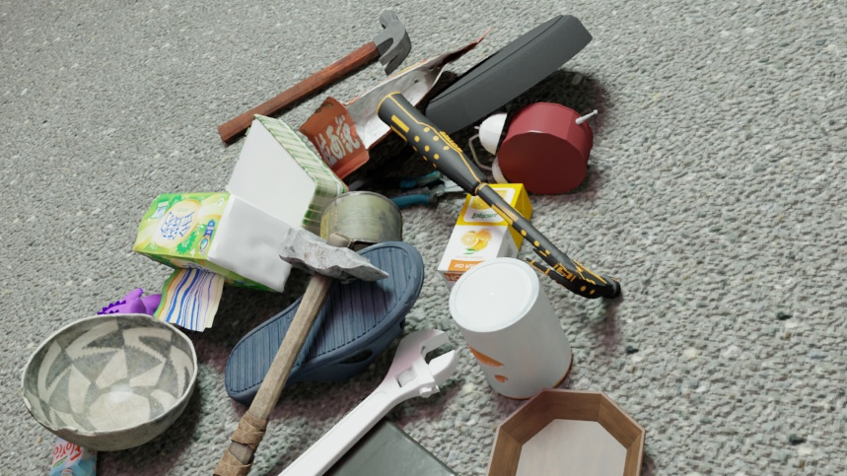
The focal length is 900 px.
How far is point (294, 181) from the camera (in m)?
1.054
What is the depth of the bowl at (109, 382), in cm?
96.4
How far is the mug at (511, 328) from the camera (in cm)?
79.7
